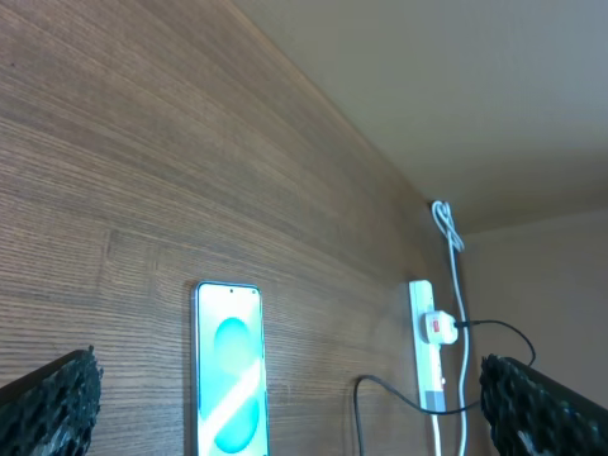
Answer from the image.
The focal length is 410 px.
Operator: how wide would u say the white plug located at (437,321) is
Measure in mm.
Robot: In reality, the white plug located at (437,321) is 48 mm wide.
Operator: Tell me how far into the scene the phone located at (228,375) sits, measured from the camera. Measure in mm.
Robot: Along the camera's viewing axis, the phone located at (228,375) is 299 mm out.
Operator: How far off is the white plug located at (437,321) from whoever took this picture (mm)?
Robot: The range from the camera to the white plug located at (437,321) is 632 mm.
